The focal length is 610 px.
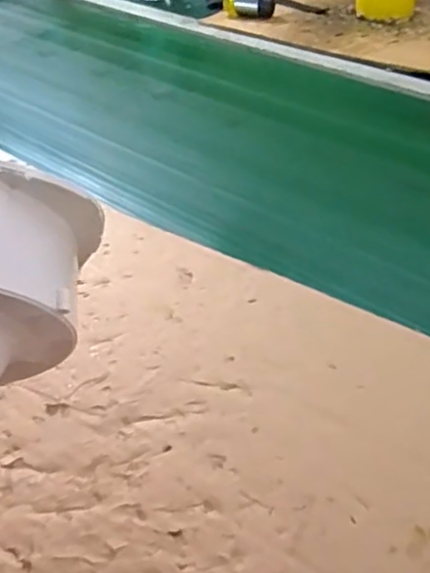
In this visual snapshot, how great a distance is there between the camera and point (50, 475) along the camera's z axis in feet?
1.20

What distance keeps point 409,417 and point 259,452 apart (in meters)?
0.09

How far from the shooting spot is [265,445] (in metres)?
0.37

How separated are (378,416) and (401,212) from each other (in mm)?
264

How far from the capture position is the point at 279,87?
783 mm

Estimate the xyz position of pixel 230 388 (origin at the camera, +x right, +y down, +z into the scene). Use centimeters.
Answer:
(1.1, 6.5, 40.0)

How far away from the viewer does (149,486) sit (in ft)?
1.16

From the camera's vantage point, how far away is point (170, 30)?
0.96 m

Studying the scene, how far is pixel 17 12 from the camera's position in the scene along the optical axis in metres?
1.08

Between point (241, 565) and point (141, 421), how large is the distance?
0.354 feet

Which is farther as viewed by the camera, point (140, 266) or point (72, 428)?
point (140, 266)

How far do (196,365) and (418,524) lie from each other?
0.17 metres

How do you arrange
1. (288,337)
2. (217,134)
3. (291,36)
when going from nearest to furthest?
1. (288,337)
2. (217,134)
3. (291,36)

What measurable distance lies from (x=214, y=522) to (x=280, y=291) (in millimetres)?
181

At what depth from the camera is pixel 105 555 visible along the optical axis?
0.33m

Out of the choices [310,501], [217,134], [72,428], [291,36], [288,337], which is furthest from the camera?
[291,36]

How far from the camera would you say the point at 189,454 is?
367 millimetres

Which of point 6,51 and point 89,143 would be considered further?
point 6,51

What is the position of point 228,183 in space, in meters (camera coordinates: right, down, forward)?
(0.014, -0.106, 0.622)

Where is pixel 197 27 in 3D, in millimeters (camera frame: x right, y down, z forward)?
(-27, -411, 957)

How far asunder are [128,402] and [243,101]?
478 millimetres

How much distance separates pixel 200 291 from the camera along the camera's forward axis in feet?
1.54

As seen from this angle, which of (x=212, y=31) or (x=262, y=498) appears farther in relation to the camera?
(x=212, y=31)
